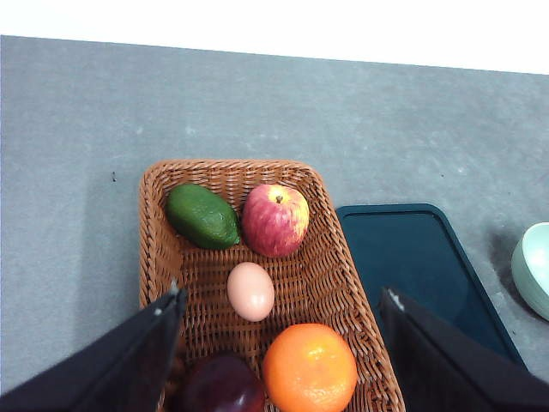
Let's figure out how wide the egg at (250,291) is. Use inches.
About 1.7 inches
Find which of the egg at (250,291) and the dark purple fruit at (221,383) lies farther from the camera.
The egg
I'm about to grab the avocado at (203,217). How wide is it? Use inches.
About 2.1 inches
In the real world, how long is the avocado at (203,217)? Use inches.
About 3.4 inches
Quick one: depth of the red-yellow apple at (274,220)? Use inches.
About 14.9 inches
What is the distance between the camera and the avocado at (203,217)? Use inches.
About 15.1 inches
